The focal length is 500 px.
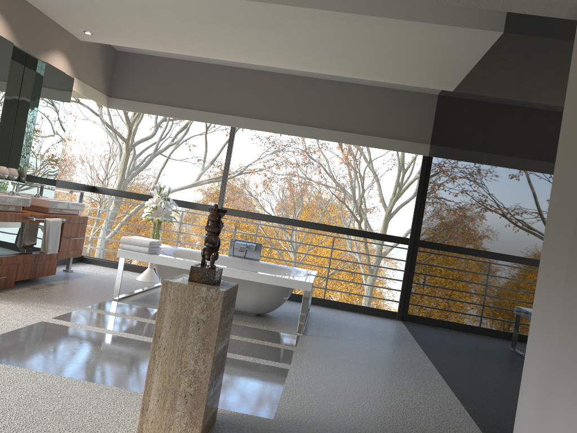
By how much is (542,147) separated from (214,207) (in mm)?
1828

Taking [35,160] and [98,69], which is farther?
[98,69]

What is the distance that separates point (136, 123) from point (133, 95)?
14.0 metres

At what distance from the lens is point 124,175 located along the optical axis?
19.2 meters

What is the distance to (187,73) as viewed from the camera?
22.5ft

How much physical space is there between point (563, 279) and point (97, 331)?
3.12 metres

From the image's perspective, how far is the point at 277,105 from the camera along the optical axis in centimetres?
674

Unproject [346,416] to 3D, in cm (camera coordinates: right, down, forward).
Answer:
(33, 117, 286)

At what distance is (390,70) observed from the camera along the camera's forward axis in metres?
5.27

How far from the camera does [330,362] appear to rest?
3943 millimetres

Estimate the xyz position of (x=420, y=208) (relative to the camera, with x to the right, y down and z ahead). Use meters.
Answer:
(1.71, -0.04, 6.47)

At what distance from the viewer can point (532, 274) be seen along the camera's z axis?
2620mm

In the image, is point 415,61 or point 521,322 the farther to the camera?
point 415,61

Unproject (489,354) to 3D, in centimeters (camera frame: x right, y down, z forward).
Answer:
(123, 87, 305)

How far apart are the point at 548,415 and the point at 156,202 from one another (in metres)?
5.09

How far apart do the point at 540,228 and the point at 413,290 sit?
3530mm

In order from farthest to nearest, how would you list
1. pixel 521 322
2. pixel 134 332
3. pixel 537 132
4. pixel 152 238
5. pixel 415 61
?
1. pixel 152 238
2. pixel 415 61
3. pixel 134 332
4. pixel 537 132
5. pixel 521 322

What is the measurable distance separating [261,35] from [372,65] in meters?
1.19

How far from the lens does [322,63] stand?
5394mm

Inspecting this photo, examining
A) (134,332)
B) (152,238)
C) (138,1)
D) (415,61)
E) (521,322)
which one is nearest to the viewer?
(521,322)

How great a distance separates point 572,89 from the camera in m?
2.50

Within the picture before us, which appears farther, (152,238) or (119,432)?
(152,238)

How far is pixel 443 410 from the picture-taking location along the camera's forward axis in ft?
10.6
